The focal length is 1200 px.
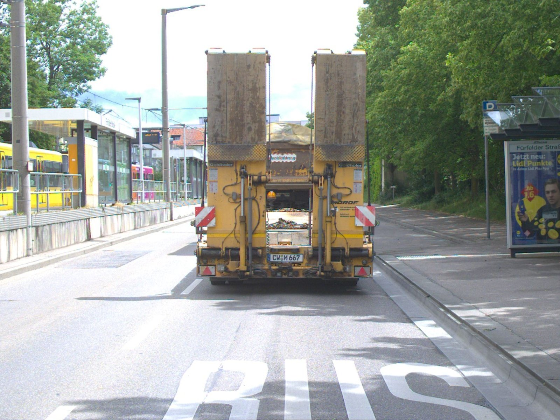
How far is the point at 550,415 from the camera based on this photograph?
811 centimetres

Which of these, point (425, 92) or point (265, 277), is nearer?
point (265, 277)

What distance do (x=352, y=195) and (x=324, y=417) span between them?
8759 millimetres

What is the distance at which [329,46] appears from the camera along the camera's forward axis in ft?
54.3

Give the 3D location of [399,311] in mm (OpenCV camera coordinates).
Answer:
(1531, 1288, 15336)

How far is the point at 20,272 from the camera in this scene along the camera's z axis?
812 inches

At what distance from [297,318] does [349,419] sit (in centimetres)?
629

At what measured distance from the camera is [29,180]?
81.1ft

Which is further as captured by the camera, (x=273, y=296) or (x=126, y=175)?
(x=126, y=175)

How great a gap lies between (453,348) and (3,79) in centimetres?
5287

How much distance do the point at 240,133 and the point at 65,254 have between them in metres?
10.1

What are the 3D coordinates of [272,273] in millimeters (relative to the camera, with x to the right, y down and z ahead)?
(-105, 882, 16647)

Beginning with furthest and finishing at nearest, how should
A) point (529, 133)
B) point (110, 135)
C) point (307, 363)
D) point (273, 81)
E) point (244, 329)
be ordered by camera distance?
1. point (110, 135)
2. point (529, 133)
3. point (273, 81)
4. point (244, 329)
5. point (307, 363)

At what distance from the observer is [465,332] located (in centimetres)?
1232

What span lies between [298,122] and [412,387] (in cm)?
1907

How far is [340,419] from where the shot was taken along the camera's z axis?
26.4ft

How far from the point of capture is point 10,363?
34.8 ft

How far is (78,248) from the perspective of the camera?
28.0m

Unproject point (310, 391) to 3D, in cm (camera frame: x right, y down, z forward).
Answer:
(23, 136, 907)

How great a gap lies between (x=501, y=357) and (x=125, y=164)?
28.8 metres

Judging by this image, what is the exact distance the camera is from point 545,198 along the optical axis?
72.8ft

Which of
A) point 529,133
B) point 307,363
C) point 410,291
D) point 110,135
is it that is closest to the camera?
point 307,363
